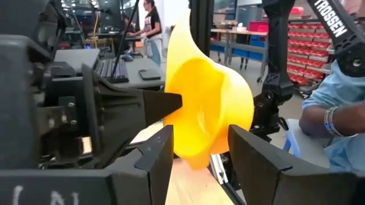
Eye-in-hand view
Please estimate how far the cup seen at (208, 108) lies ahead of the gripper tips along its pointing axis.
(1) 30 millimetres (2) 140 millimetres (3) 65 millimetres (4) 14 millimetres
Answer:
1
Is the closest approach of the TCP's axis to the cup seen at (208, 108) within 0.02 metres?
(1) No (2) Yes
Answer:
2
